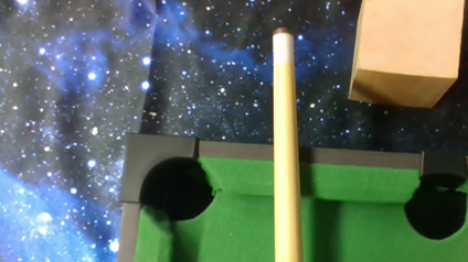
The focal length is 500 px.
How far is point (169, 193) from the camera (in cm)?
28.2
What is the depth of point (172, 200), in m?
0.284
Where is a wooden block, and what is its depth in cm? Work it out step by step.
Position in the image: (410, 24)
Edges: (355, 41), (459, 50)
Span in pixels = sqrt((459 - 355)**2 + (50 - 41)**2) = 104 px
True span ~ 5.9 cm
Depth = focal length * true span / span in pixels = 500 * 5.9 / 104 = 28.4 cm
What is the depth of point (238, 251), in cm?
27.7
